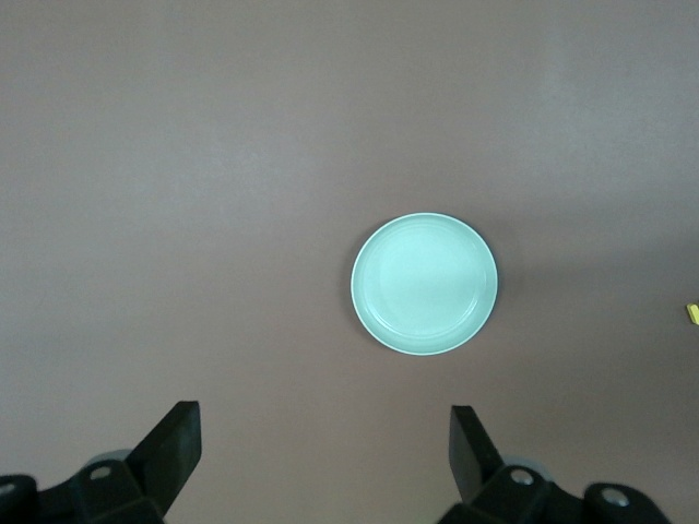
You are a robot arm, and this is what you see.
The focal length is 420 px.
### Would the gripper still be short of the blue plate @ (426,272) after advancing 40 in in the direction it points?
No.

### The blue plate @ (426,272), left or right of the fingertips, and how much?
0.113 m right.

